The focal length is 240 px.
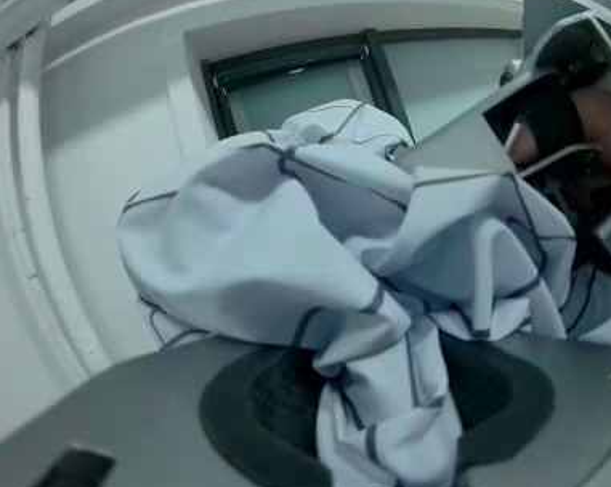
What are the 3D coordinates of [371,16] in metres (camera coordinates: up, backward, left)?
(1.122, -0.838, -0.267)

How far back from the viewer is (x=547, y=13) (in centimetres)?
3.4

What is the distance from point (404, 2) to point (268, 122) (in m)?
0.929

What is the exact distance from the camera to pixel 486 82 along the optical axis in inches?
44.51

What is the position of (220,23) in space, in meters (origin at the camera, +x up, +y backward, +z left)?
(0.825, -0.718, 0.397)

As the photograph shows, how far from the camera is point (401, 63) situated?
1.077 metres

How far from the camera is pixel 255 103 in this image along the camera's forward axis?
3.592 feet

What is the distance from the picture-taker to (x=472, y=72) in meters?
1.108

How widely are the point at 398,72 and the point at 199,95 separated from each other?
107.0cm

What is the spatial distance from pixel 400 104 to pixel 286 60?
2.123ft

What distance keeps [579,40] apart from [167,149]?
102.4 cm

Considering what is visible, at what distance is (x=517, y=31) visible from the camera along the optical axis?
1018 mm

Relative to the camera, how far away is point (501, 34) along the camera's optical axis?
1.032 metres

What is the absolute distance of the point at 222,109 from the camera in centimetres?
104.0

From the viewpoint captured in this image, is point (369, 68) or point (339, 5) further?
point (369, 68)

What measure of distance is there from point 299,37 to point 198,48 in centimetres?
49.4

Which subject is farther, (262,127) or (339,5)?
(262,127)

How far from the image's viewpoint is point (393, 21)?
90.0 cm

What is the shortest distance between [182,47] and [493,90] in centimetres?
192.0

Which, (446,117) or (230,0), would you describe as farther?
(446,117)

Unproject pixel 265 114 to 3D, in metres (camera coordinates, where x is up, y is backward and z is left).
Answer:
(0.626, -1.113, 0.226)
